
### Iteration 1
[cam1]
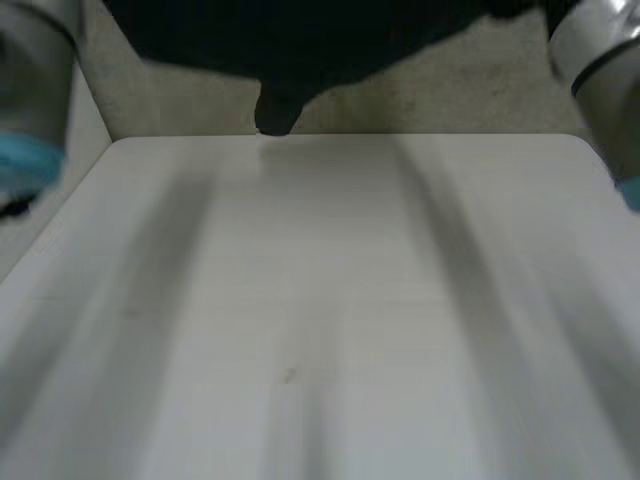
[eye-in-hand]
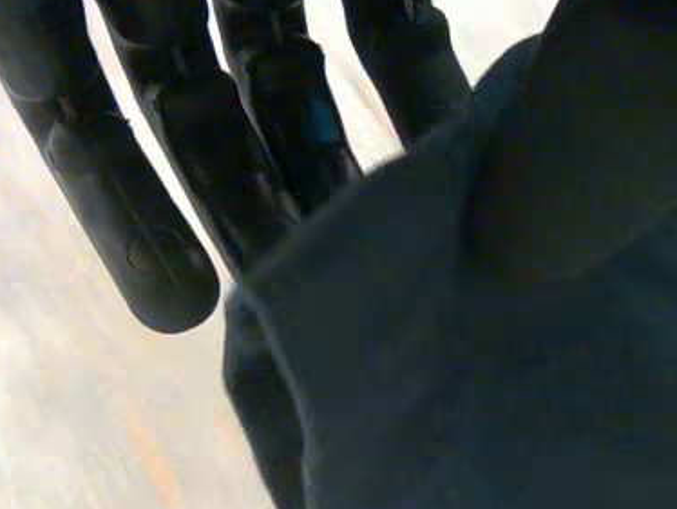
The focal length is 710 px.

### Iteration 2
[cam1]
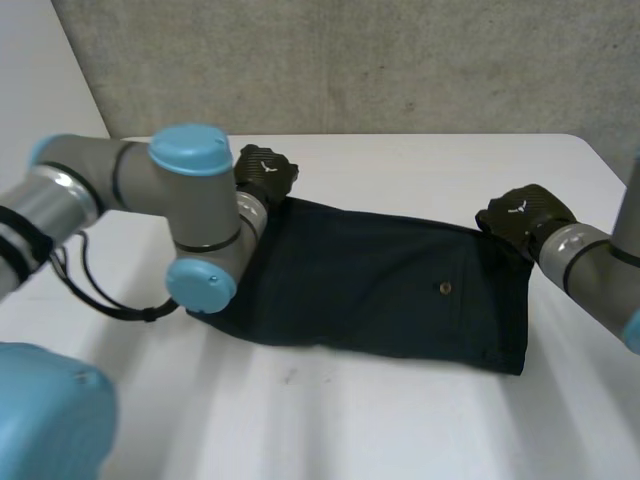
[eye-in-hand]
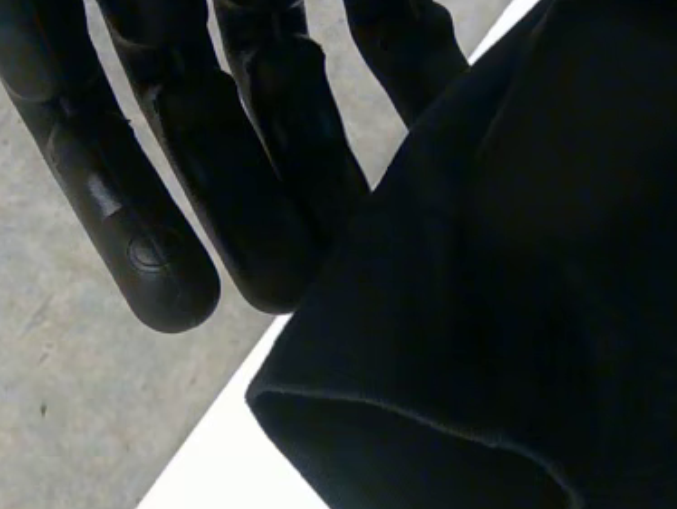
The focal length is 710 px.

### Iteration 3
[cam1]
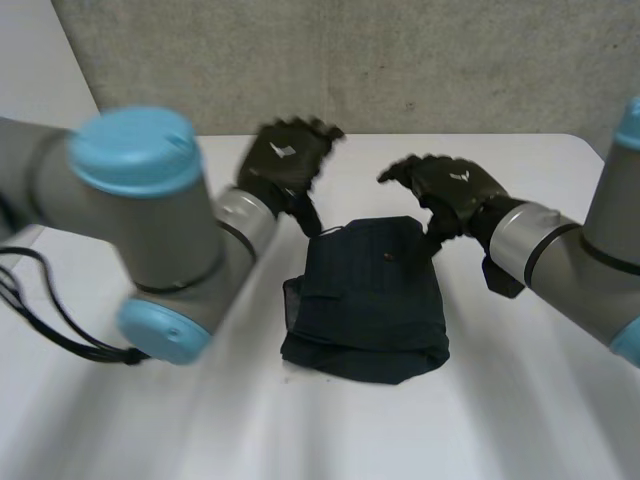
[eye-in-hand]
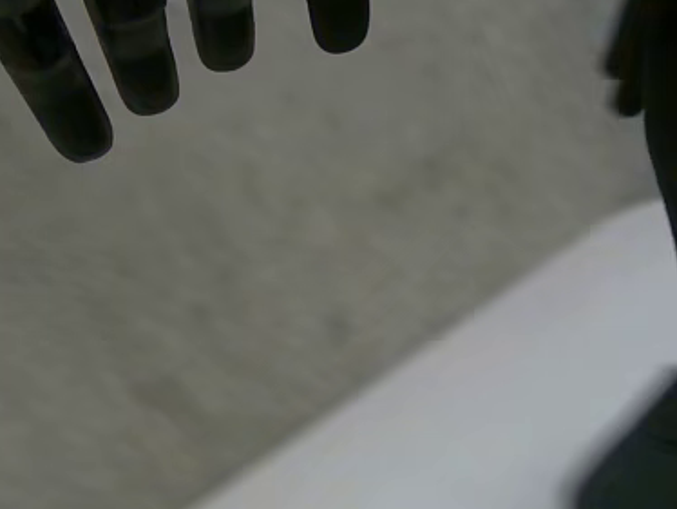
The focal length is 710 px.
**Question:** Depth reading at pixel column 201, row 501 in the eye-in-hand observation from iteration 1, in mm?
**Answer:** That's 579 mm.

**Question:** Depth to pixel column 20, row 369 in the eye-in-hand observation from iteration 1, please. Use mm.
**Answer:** Its depth is about 626 mm.

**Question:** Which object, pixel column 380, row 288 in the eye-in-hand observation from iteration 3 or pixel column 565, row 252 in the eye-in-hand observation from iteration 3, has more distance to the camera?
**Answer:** Pixel column 565, row 252 in the eye-in-hand observation from iteration 3, I'd say.

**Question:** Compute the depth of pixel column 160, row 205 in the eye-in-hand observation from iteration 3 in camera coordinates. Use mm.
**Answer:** 636 mm from the camera.

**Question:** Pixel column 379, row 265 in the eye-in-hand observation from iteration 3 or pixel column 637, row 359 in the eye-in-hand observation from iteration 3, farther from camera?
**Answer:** My answer is pixel column 379, row 265 in the eye-in-hand observation from iteration 3.

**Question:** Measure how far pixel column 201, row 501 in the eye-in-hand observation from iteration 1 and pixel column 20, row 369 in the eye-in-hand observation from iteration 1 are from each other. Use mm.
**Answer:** They're about 202 mm apart.

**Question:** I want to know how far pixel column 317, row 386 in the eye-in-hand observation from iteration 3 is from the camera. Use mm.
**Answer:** 691 mm, roughly.

